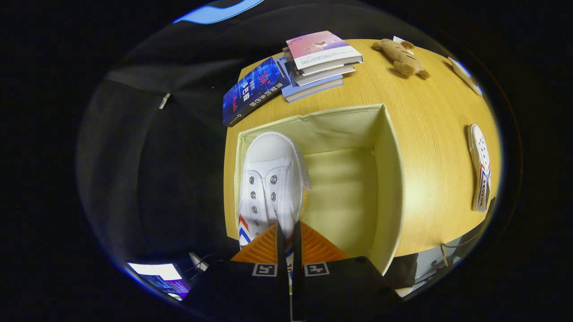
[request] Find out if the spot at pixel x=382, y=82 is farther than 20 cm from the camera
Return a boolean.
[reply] true
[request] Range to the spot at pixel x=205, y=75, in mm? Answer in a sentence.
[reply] The spot at pixel x=205, y=75 is at a depth of 559 mm.
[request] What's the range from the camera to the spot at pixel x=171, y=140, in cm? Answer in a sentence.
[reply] The distance from the camera to the spot at pixel x=171, y=140 is 56.9 cm.
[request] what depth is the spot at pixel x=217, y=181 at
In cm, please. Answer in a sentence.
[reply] The estimated depth of the spot at pixel x=217, y=181 from the camera is 76.8 cm.
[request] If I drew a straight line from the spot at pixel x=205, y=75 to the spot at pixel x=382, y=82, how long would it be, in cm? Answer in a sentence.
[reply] The spot at pixel x=205, y=75 and the spot at pixel x=382, y=82 are 84.7 cm apart.
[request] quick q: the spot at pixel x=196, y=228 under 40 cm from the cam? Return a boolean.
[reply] false
